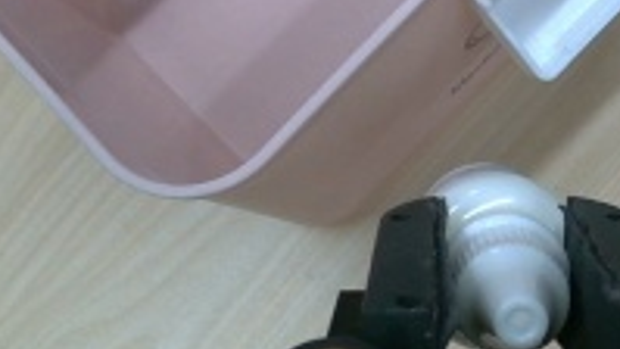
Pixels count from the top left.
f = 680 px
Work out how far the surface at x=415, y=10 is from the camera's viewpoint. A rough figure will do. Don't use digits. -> fifteen centimetres
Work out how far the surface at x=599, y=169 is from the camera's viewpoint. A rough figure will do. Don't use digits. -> twenty-five centimetres
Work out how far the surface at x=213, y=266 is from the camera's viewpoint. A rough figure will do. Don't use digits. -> twenty-nine centimetres
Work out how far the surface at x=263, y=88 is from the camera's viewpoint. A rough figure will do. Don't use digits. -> twenty-nine centimetres
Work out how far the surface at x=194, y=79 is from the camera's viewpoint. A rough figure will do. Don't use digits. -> thirty centimetres
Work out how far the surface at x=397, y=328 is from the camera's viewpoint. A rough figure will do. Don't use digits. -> seven centimetres
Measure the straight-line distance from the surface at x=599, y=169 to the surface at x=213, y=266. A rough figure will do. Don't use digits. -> sixteen centimetres
